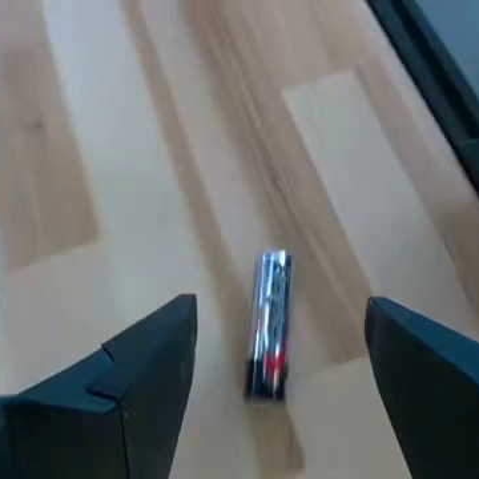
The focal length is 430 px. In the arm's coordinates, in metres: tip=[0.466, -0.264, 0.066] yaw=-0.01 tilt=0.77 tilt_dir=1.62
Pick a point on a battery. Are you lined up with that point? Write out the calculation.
Battery: at (273, 274)
Spot straight below the gripper: (283, 344)
Offset right in the picture ≈ -0.002 m
Offset up in the picture ≈ 0.023 m
Picture right, in the arm's axes = (cos(yaw), sin(yaw)) = (cos(-0.01), sin(-0.01)) = (1.000, -0.010)
Picture up, in the arm's axes = (-sin(yaw), cos(yaw)) = (0.010, 1.000)
Move = offset right × picture right + offset up × picture up = -0.002 × (1.000, -0.010) + 0.023 × (0.010, 1.000) = (-0.002, 0.023) m
Target = tip + move = (0.466, -0.264) + (-0.002, 0.023) = (0.464, -0.241) m
Length of the move = √((-0.002)² + 0.023²) = 0.023 m
Lined up (within 0.02 m)? 0.023 ≥ 0.02, so no
